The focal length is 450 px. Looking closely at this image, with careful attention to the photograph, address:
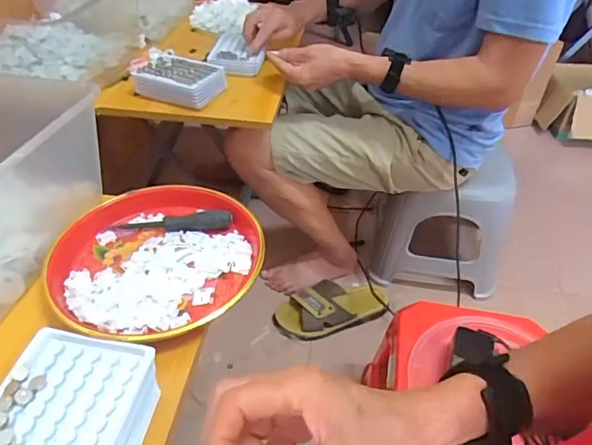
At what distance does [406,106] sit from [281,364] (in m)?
0.592

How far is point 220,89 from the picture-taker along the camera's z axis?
79.6 cm

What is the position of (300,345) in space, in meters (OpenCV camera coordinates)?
(0.010, 0.273, 0.997)

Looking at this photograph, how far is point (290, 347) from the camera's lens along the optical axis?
0.993 m

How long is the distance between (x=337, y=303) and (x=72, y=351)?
0.747 metres

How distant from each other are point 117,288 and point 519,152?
5.070ft

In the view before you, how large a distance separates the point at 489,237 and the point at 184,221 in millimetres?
764

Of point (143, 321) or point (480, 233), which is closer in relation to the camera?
point (143, 321)

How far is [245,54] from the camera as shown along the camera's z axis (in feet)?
2.733

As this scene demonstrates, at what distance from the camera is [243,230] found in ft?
1.793

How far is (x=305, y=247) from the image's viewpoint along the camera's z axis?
1280 mm

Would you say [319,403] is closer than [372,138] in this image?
Yes

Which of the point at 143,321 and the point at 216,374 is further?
the point at 216,374

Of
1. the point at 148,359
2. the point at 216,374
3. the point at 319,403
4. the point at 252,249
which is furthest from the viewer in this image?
the point at 216,374

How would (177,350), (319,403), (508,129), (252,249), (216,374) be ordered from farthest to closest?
(508,129) > (216,374) > (252,249) > (177,350) > (319,403)

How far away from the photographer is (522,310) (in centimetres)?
111.7

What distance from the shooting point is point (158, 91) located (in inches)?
29.22

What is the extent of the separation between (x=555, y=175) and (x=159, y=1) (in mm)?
1357

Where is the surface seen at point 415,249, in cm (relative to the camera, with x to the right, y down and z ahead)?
(28.0, 6.2, 104.9)

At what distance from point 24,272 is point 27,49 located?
0.523 m

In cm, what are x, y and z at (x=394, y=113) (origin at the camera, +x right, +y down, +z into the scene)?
(18.8, -20.9, 86.0)

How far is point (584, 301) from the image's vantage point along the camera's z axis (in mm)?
1128

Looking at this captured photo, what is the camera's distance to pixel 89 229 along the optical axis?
52.2cm
